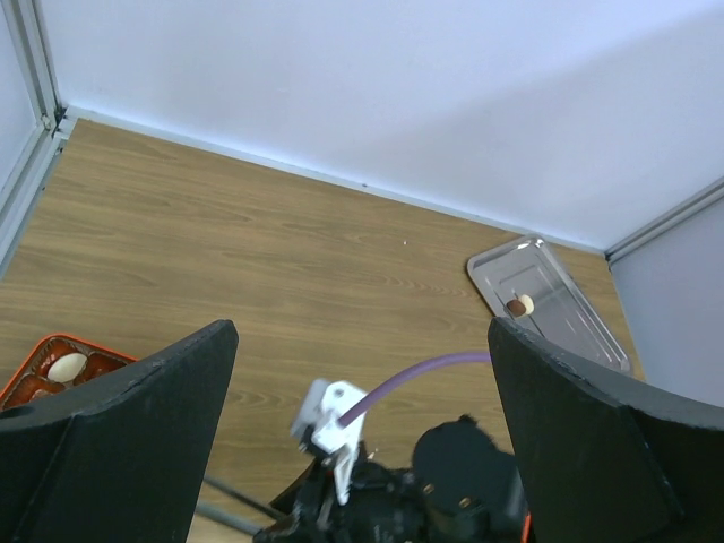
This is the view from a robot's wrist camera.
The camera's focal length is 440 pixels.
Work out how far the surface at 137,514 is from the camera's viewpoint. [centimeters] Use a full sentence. The distance from the camera to the surface at 137,514 is 8.7 cm.
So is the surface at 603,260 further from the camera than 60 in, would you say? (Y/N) N
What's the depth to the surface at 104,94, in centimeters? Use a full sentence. The surface at 104,94 has a depth from the camera of 65.9 cm.
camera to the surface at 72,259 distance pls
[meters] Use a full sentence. Relative to the camera, the surface at 72,259 sits at a depth of 0.565 m.
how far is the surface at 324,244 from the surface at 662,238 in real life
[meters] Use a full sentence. The 3D distance between the surface at 662,238 and the surface at 324,244 comes to 0.766 m.
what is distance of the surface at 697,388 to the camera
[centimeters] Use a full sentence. In this image, the depth of the surface at 697,388 is roughly 85.0 cm.
